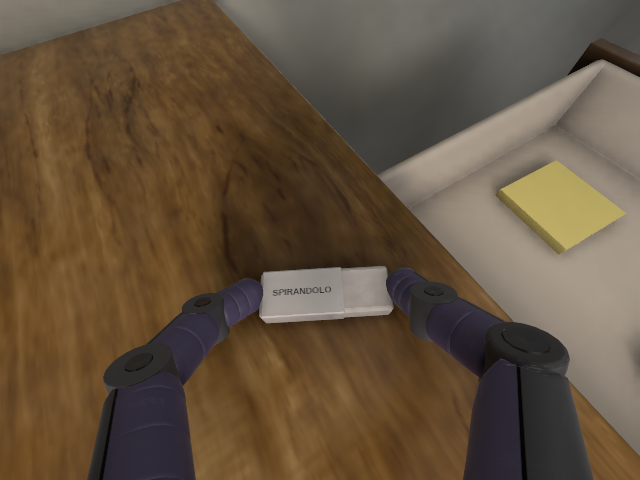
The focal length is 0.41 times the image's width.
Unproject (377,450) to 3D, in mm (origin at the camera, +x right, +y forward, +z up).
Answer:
(23, 110, -83)

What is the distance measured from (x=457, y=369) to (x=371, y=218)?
0.280 ft

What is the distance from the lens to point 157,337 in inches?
3.69

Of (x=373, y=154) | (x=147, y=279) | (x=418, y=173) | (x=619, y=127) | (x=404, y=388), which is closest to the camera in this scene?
(x=404, y=388)

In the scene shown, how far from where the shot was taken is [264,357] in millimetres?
128

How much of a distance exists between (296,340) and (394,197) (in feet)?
0.326

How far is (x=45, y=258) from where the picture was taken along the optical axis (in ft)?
0.521

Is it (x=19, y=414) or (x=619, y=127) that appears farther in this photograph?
(x=619, y=127)

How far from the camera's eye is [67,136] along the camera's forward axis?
0.683ft

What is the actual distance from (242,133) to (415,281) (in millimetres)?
159

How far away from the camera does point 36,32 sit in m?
0.279

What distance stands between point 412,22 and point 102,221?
58.8cm

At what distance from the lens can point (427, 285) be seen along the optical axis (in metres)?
0.113

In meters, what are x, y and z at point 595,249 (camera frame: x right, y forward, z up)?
(0.246, 0.248, -0.008)

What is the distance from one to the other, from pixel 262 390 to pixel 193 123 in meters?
0.190

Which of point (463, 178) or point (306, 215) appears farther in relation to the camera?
point (463, 178)

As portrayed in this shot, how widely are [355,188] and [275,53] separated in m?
0.359

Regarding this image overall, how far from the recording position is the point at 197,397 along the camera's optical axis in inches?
4.79

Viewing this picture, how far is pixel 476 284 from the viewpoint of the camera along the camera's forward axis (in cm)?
14.0

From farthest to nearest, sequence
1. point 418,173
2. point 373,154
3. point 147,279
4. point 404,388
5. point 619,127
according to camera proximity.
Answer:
point 373,154, point 619,127, point 418,173, point 147,279, point 404,388

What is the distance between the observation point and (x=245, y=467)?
0.359 ft

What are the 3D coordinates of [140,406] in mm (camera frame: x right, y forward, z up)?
(-43, 66, -40)

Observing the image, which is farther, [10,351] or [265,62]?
[265,62]
